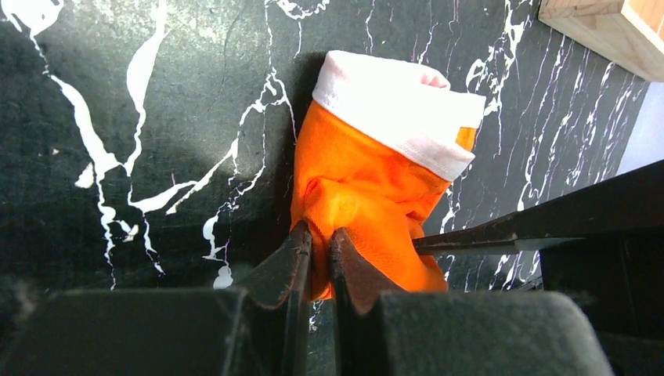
Find the distance between the surface at (552, 31) and the camera.
10.6 inches
Distance of the surface at (556, 127) from the lens?
13.2 inches
From the camera's point of view, which is nearer: the surface at (26, 190) or the surface at (270, 105)?
the surface at (26, 190)
I'm trying to tell which is farther from the camera, the surface at (124, 98) or the surface at (403, 89).
the surface at (403, 89)
Give me the range from the camera to the surface at (438, 120).
6.2 inches
Estimate the distance that separates the surface at (124, 98) and the surface at (270, 105).
2.0 inches
How far would I have to move to get from the surface at (438, 120) to the surface at (403, 89) in a straight line?
1.1 inches
